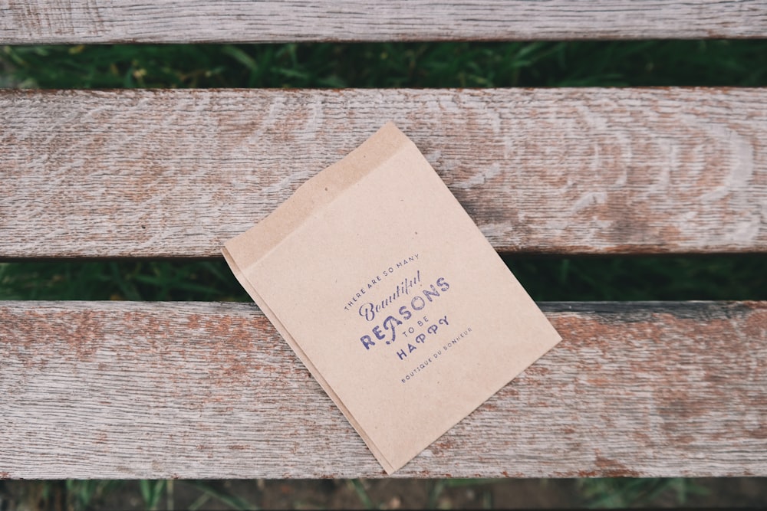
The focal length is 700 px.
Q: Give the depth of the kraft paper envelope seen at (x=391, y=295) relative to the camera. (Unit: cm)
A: Approximately 38.4 centimeters.
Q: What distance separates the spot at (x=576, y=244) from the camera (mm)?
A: Depth: 395 millimeters.
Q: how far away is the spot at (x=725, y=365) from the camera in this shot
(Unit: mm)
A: Around 392 millimeters.
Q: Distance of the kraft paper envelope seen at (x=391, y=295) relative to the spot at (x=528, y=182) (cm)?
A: I'd say 10.1 centimeters.
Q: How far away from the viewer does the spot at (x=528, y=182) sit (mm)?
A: It's 396 millimeters away.
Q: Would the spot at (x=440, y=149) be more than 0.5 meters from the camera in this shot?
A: No
